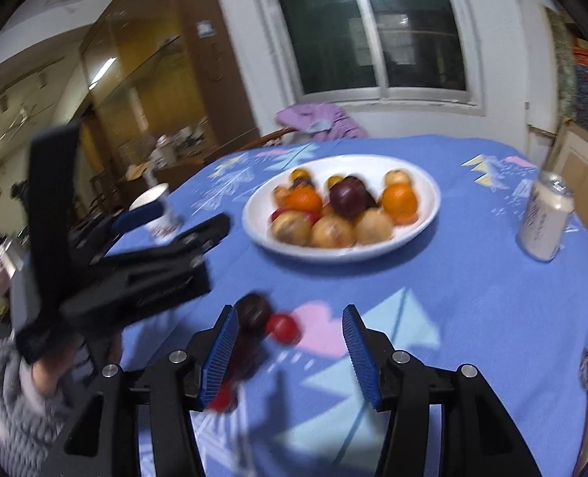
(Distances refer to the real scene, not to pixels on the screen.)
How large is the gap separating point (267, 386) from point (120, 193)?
1.952 m

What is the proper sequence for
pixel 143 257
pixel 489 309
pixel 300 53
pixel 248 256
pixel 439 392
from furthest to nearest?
pixel 300 53
pixel 248 256
pixel 489 309
pixel 143 257
pixel 439 392

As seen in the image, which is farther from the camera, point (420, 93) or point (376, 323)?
point (420, 93)

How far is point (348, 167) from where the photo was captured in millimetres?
394

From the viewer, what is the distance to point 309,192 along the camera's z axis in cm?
30.0

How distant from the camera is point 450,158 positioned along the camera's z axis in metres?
0.393

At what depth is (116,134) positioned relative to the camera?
1432mm

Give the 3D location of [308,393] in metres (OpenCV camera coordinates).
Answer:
(0.012, 0.116, 0.156)

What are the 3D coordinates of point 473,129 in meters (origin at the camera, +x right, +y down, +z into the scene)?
(0.966, -0.603, 0.950)

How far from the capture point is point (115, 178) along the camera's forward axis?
1495 mm

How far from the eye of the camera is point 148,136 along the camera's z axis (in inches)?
65.68

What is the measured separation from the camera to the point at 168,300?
0.340 feet

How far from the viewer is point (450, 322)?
16.8 cm

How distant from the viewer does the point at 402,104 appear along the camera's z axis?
1.108 metres

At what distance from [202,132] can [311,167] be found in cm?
128.4

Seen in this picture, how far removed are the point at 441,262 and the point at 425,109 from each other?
4.007 feet

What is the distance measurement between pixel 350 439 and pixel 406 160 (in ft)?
1.492

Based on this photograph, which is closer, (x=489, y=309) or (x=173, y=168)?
(x=489, y=309)

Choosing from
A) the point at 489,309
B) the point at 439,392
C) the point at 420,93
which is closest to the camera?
the point at 439,392

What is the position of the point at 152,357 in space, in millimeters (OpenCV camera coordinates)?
(-152, 126, 205)

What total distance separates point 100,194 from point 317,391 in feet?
7.177

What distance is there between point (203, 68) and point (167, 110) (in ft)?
2.524

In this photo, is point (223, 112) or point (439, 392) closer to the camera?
point (439, 392)
